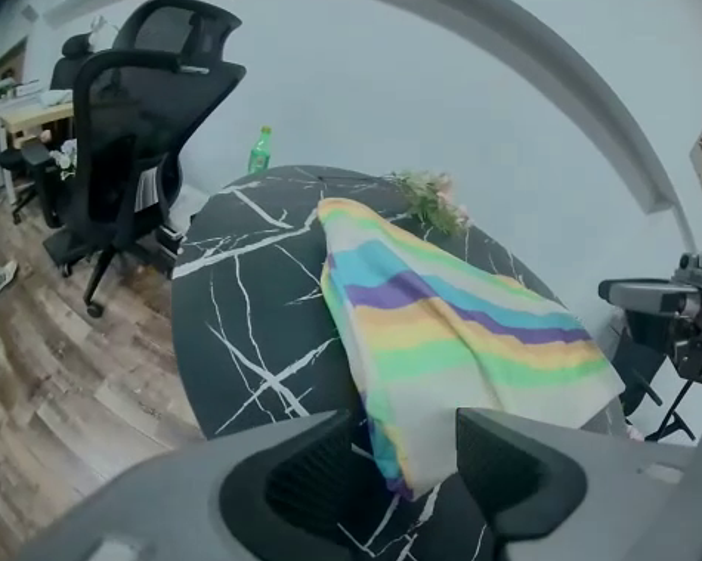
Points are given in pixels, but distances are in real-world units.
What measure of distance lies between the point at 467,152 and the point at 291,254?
0.895 metres

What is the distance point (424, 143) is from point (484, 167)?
0.863 feet

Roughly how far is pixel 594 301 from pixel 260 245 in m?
1.674

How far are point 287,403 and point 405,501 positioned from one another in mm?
79

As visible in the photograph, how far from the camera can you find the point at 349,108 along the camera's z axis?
0.778m

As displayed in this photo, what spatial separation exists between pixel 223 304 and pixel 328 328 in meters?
0.073

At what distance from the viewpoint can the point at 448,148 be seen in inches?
30.37

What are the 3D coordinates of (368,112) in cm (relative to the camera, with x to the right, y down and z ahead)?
(4.2, -65.3, 77.2)

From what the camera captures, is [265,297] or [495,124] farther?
[495,124]

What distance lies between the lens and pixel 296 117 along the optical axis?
833mm

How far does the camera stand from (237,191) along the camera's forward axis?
273 mm

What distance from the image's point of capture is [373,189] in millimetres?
487

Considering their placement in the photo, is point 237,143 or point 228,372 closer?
point 228,372

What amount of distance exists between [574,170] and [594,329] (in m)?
1.071

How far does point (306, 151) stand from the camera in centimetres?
90.2

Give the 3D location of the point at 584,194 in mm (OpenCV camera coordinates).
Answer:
(1047, -447, 662)

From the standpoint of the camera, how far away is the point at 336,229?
16.6cm

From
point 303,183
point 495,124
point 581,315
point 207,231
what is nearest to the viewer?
point 207,231

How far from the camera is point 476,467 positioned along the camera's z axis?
57 mm

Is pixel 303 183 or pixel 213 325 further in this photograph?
pixel 303 183

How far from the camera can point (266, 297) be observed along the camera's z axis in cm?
16.3

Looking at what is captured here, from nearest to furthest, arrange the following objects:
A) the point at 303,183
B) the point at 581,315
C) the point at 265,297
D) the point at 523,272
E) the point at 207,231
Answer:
the point at 265,297, the point at 207,231, the point at 303,183, the point at 523,272, the point at 581,315

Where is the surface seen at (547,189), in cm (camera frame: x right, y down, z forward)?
(84.1, -43.6, 72.3)
